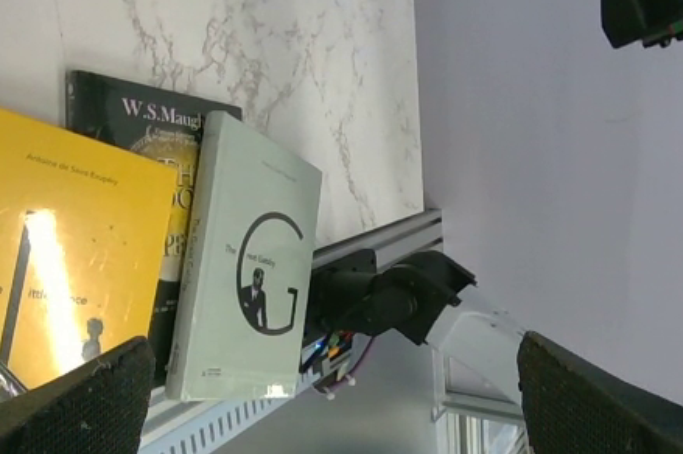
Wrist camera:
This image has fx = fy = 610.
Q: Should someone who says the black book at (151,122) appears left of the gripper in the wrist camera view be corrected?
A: no
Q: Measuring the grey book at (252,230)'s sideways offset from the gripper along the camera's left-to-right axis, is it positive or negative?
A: negative
